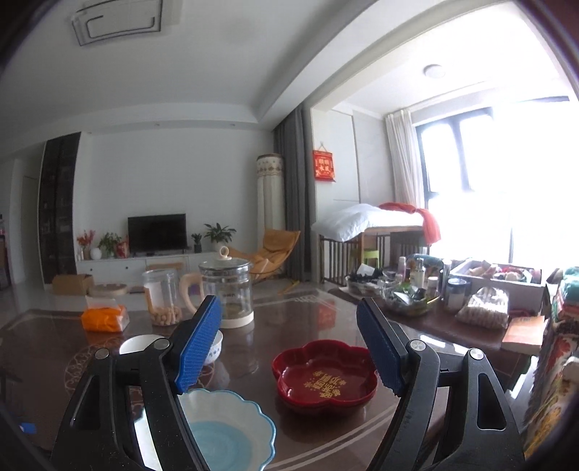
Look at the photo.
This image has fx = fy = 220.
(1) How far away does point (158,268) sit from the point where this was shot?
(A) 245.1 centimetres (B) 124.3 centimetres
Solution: (A) 245.1 centimetres
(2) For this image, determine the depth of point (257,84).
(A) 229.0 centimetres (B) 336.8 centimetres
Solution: (A) 229.0 centimetres
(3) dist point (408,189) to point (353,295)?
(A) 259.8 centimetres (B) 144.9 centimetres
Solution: (A) 259.8 centimetres
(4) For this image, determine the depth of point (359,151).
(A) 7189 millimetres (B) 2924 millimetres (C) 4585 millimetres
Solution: (B) 2924 millimetres
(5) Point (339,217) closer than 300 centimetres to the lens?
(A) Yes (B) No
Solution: (A) Yes
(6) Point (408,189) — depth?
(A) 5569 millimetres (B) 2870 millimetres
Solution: (B) 2870 millimetres
